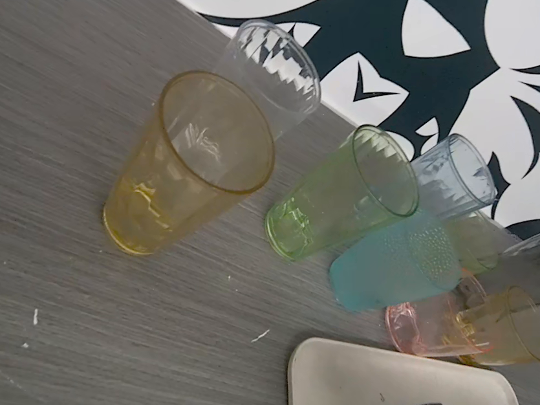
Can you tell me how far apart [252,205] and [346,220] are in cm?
11.7

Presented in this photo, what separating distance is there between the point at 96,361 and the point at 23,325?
0.175 ft

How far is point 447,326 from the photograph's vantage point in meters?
0.475

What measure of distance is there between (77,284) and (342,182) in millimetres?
216

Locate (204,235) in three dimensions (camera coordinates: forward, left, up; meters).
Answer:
(0.399, 0.060, -0.028)

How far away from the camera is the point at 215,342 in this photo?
0.362 m

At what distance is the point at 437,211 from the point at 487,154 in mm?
302

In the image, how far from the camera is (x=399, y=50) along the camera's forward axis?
0.575m

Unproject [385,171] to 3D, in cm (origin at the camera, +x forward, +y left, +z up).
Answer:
(38.5, -10.1, 2.6)

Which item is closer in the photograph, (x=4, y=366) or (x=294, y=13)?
(x=4, y=366)

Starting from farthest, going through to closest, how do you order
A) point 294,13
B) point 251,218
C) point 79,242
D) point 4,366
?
point 294,13
point 251,218
point 79,242
point 4,366

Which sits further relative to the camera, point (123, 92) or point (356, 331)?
point (356, 331)

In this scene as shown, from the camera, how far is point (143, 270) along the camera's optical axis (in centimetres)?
34.9

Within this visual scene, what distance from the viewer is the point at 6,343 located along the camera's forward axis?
0.272 metres

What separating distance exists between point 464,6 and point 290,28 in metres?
0.209

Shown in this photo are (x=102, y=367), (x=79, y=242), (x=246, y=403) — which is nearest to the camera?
(x=102, y=367)

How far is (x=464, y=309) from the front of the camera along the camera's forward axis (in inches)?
18.81

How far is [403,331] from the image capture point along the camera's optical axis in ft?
1.627

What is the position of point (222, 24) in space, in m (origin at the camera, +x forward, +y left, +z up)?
(0.551, 0.062, 0.213)

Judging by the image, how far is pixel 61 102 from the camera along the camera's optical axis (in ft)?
1.191

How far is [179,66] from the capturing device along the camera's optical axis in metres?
0.462

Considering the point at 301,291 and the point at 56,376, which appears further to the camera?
the point at 301,291
